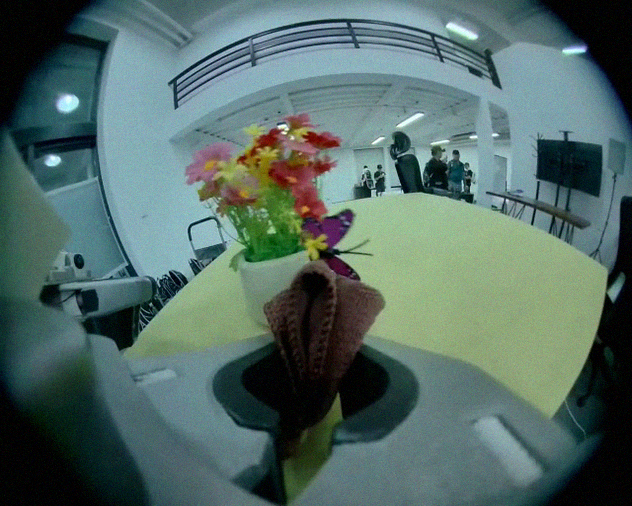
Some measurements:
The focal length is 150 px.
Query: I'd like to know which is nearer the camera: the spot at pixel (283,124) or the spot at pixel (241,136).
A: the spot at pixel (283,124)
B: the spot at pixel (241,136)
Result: A
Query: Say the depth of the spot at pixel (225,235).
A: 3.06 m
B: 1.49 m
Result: A
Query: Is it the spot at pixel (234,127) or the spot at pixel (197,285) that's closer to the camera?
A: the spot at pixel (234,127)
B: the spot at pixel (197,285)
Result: B
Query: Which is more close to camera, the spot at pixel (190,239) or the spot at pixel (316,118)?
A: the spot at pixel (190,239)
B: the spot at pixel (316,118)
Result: A
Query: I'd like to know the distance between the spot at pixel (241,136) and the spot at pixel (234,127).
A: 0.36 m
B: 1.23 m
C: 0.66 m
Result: C
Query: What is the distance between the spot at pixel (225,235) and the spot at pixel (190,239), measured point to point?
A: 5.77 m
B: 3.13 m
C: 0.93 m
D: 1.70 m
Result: D
